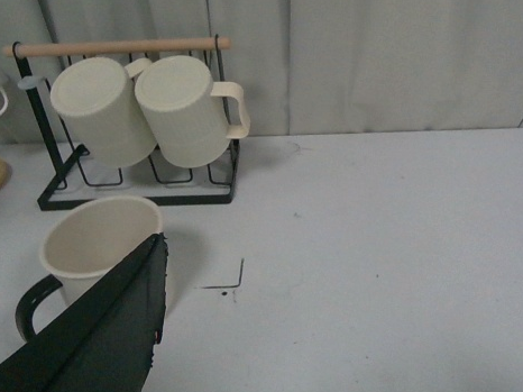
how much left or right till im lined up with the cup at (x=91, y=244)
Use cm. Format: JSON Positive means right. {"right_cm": -19.1}
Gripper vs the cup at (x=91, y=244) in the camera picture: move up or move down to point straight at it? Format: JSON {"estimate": "down"}
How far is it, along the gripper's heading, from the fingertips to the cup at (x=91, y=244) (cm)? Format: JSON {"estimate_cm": 22.0}
